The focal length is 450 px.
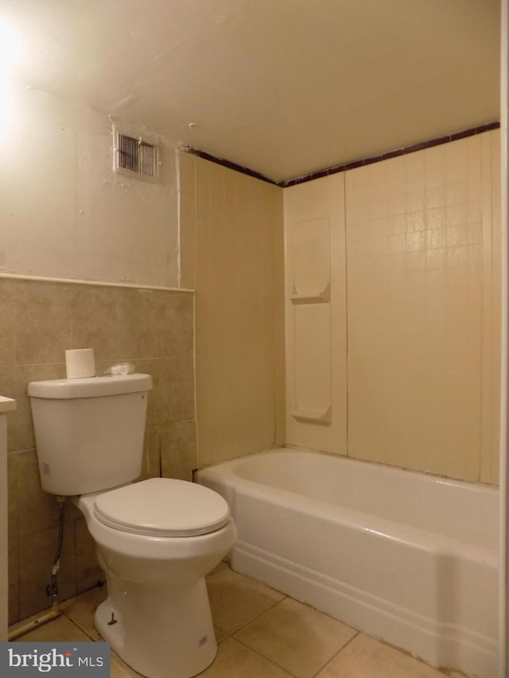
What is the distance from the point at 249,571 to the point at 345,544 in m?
0.52

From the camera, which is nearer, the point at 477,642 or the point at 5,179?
the point at 477,642

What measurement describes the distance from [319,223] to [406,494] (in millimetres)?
1451

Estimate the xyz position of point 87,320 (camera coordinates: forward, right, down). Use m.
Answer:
(1.74, -0.65, -0.07)

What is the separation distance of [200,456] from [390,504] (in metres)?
0.92

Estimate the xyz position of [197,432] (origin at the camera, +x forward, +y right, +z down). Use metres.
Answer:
(2.15, -0.27, 0.45)

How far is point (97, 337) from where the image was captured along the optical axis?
5.80 feet

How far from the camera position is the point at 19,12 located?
1236mm

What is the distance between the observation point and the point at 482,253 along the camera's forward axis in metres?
1.90

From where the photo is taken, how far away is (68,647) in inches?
53.5

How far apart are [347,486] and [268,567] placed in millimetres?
626

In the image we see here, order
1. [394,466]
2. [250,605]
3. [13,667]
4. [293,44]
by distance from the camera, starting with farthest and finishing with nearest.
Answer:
[394,466], [250,605], [293,44], [13,667]

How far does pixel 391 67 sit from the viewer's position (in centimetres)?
152

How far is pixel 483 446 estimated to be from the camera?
1.91 meters

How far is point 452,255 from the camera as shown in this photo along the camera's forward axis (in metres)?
1.98

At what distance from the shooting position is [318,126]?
1949 millimetres

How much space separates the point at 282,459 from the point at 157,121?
175 cm

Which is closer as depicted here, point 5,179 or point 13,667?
point 13,667

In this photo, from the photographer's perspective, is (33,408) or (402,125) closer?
(33,408)

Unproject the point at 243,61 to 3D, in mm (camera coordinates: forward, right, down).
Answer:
(1487, -36, -926)

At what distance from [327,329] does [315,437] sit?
0.61 metres

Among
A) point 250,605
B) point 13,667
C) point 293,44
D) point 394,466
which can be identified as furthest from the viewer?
point 394,466

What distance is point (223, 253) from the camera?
230 centimetres
